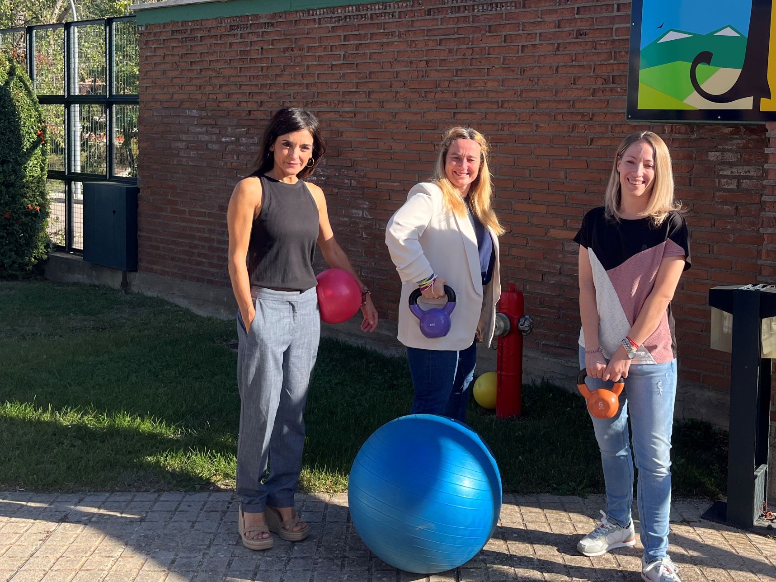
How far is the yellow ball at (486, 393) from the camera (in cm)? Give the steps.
Opposite edges: (488, 371), (488, 409)
True size ≈ 26.2 cm
Size in pixels = 409 − 371 = 38 px
Focal length ≈ 830 px
Depth = focal length × true size / size in pixels = 830 × 26.2 / 38 = 572.3 cm
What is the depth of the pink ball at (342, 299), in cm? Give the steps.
Opposite edges: (338, 268), (338, 323)
True size ≈ 26.2 cm
Size in pixels = 323 − 268 = 55 px
Depth = focal length × true size / size in pixels = 830 × 26.2 / 55 = 395.4 cm
